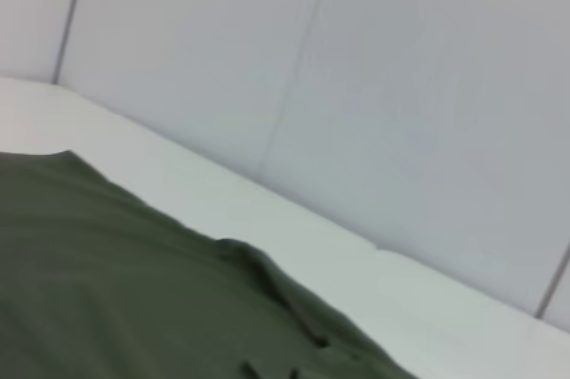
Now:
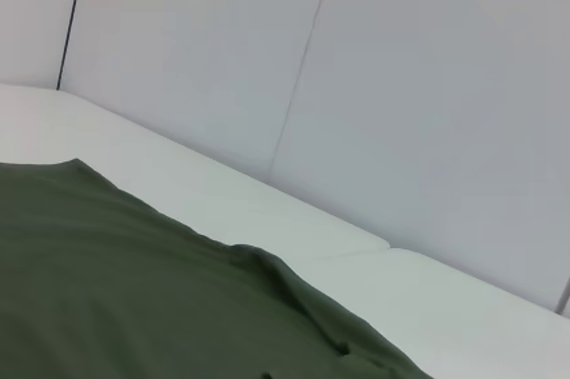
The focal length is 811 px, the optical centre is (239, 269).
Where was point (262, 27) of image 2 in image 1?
[257, 28]
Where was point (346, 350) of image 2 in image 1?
[325, 342]
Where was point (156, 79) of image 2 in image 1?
[152, 76]
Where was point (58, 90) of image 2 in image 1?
[54, 84]
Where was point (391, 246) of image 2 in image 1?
[377, 247]
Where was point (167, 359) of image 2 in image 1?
[149, 345]
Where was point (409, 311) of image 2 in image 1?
[390, 310]
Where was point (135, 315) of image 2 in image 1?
[120, 302]
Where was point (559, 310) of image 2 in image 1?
[538, 314]
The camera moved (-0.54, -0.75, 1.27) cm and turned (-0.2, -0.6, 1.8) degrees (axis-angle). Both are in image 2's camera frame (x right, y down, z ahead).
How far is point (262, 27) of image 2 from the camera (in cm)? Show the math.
Match in image 1: (257, 28)
Lens distortion: small
With the camera's turn undone = (257, 28) rotated by (0.2, 0.6, -1.8) degrees = (258, 24)
Parallax in x = 258 − 262 = -4 px, too small to triangulate
Estimated depth ≈ 101.6 cm
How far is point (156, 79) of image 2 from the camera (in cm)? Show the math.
Match in image 1: (152, 76)
Lens distortion: small
With the camera's turn undone = (152, 76) rotated by (0.2, 0.6, -1.8) degrees = (154, 76)
Parallax in y = 76 − 79 = -3 px, too small to triangulate
Estimated depth ≈ 112.1 cm
